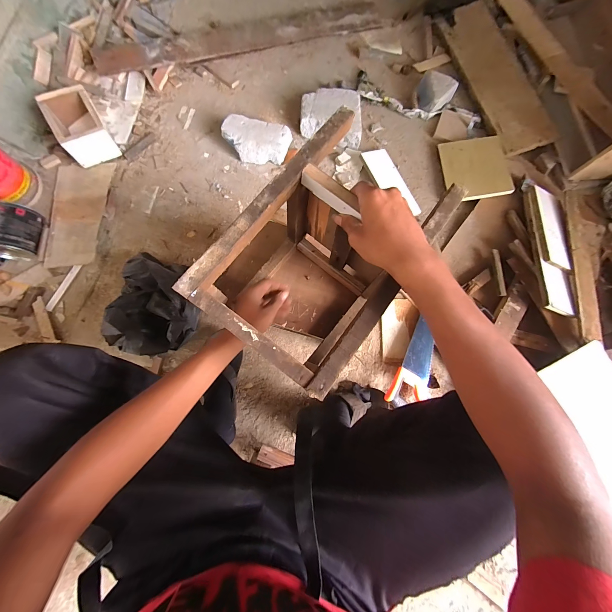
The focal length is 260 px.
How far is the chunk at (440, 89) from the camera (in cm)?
91.7
